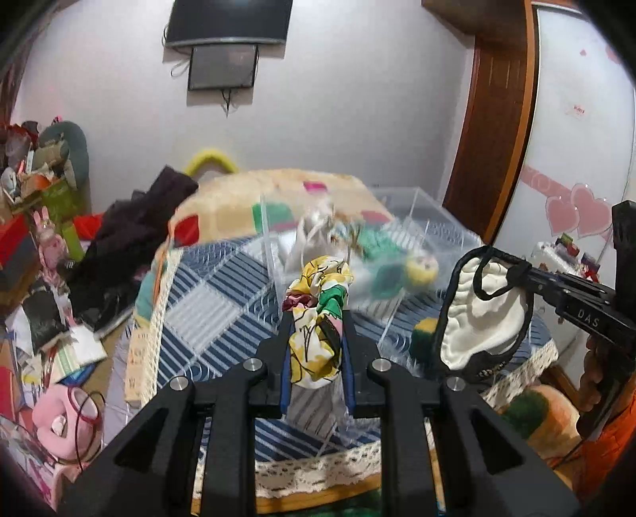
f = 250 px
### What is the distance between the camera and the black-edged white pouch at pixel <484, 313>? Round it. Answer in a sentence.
The camera's distance to the black-edged white pouch at pixel <484, 313> comes out to 19 centimeters.

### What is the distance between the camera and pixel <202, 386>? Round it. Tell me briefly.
The camera's distance to pixel <202, 386> comes out to 7 centimeters.

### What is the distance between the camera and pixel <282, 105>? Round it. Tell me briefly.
The camera's distance to pixel <282, 105> comes out to 135 centimeters.

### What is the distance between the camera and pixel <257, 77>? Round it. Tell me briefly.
The camera's distance to pixel <257, 77> comes out to 117 centimeters.

